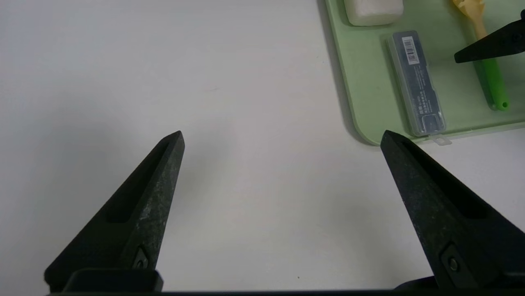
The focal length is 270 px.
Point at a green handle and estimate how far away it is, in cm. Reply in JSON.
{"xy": [493, 73], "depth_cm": 31.2}
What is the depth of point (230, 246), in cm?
27.1
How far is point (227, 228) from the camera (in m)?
0.274
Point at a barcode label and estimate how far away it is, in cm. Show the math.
Location: (411, 52)
Opposite edges: (406, 37), (414, 64)
Span in pixels = √((414 − 406)² + (64 − 37)²) = 28 px
True span ≈ 3.4 cm
Distance from the camera = focal length × true span / span in pixels = 270 × 3.4 / 28 = 32.8 cm
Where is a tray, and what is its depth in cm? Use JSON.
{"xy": [432, 17], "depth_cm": 33.3}
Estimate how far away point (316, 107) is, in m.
0.303
